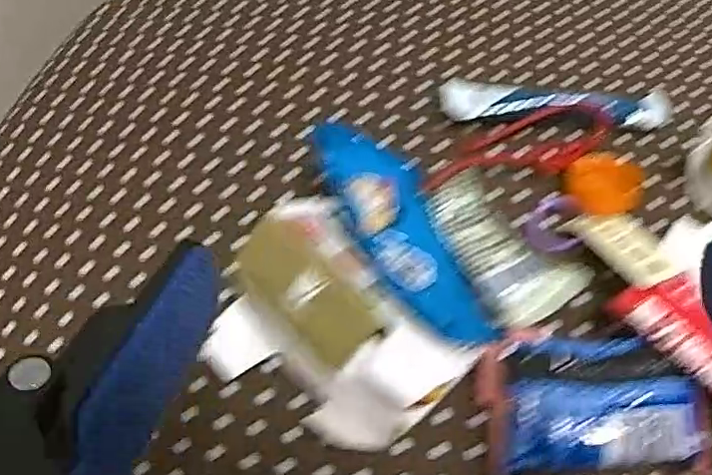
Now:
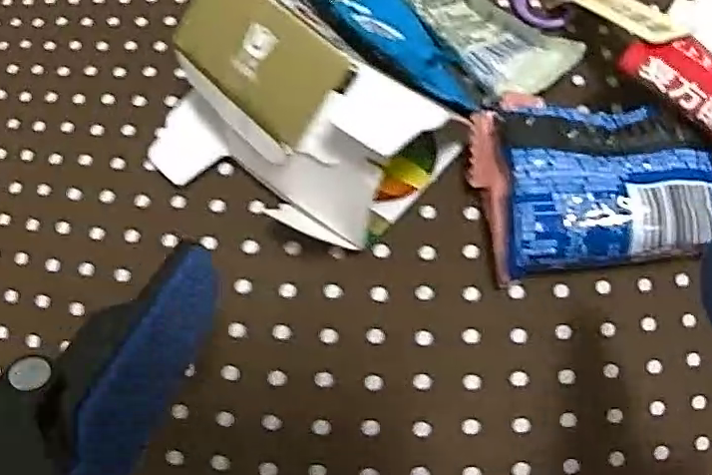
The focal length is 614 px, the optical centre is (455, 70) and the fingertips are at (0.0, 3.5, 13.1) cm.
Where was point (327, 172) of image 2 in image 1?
[361, 399]
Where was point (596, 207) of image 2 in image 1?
[582, 428]
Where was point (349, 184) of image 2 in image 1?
[379, 410]
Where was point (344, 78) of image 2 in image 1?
[379, 330]
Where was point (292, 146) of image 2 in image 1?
[332, 372]
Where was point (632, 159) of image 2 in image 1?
[617, 387]
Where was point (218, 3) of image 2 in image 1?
[272, 246]
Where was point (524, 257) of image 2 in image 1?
[516, 466]
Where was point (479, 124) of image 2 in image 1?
[488, 354]
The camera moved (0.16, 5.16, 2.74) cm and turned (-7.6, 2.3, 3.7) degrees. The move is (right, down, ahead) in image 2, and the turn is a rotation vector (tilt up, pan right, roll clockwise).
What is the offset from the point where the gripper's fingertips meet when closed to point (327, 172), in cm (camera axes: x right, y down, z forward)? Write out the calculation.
In image 1: (361, 399)
Lens distortion: too large to triangulate
Estimated depth ≈ 14.7 cm
Right of the camera = (x − centre x) × depth ÷ focal length = (327 − 455) × 14.7 ÷ 614 = -3.1 cm
Down from the camera = (y − centre y) × depth ÷ focal length = (172 − 70) × 14.7 ÷ 614 = 2.4 cm
Offset = (right, down, depth) − fingertips = (-3.1, 2.4, 14.7) − (0.0, 3.5, 13.1) = (-3.1, -1.1, 1.6) cm
Would the fingertips close on that exact spot? no
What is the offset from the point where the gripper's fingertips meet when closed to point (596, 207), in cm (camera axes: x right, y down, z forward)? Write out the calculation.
In image 1: (582, 428)
Lens distortion: too large to triangulate
Estimated depth ≈ 14.9 cm
Right of the camera = (x − centre x) × depth ÷ focal length = (596 − 455) × 14.9 ÷ 614 = 3.4 cm
Down from the camera = (y − centre y) × depth ÷ focal length = (207 − 70) × 14.9 ÷ 614 = 3.3 cm
Offset = (right, down, depth) − fingertips = (3.4, 3.3, 14.9) − (0.0, 3.5, 13.1) = (3.4, -0.2, 1.8) cm
Would the fingertips close on that exact spot? no
